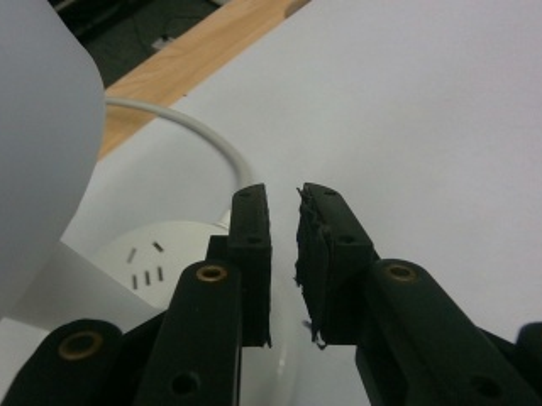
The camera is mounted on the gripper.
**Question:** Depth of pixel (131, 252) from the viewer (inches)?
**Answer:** 7.0 in.

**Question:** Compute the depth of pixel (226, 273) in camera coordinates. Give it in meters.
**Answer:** 0.070 m.

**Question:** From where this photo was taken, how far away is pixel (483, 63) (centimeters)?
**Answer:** 24.4 cm.

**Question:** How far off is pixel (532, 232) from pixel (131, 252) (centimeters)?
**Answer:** 19.6 cm.

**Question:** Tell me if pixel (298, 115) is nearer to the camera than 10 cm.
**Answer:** No.

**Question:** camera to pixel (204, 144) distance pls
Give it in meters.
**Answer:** 0.249 m.

